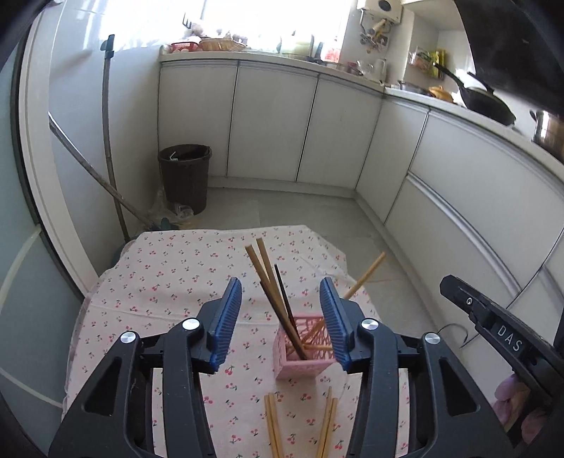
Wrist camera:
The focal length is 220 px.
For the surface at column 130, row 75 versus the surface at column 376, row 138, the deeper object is the surface at column 376, row 138.
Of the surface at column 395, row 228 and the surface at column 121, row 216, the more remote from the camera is the surface at column 395, row 228.
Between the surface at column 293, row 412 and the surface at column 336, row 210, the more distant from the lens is the surface at column 336, row 210.
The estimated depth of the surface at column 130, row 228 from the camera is 0.75 meters.
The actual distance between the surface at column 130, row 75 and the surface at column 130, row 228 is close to 0.63 meters.
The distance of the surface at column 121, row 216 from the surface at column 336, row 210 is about 1.10 meters.
